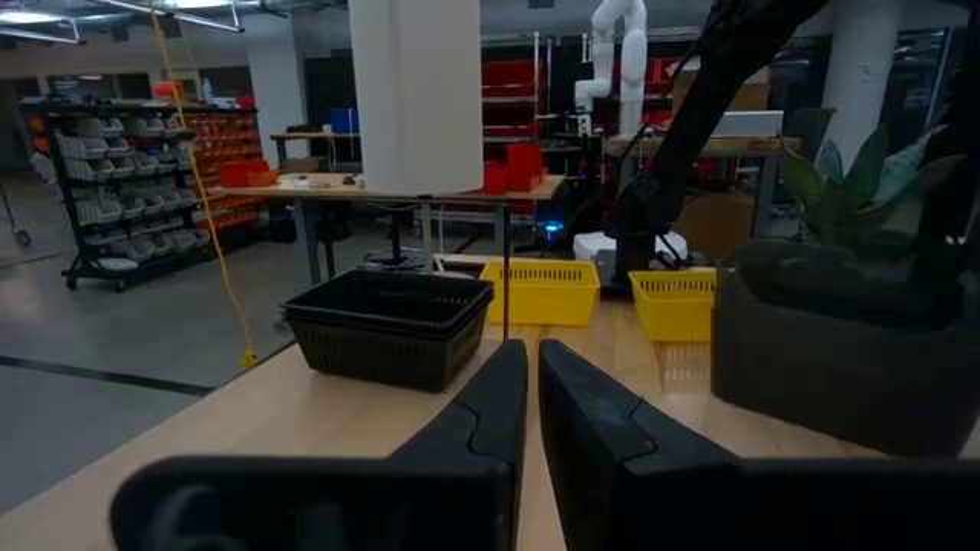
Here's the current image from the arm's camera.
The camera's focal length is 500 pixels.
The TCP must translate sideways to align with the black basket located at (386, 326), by 0.110 meters left.
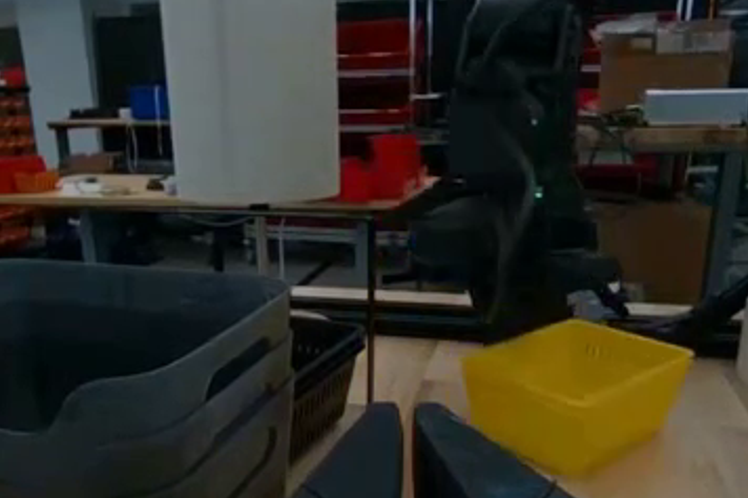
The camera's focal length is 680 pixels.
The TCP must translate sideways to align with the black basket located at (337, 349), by 0.023 meters left.
